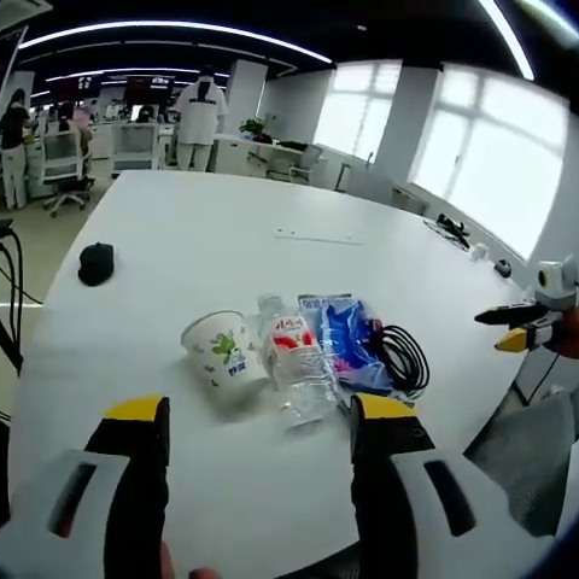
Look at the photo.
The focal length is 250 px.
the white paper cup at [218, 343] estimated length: 88 millimeters
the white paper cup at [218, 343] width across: 62 millimeters
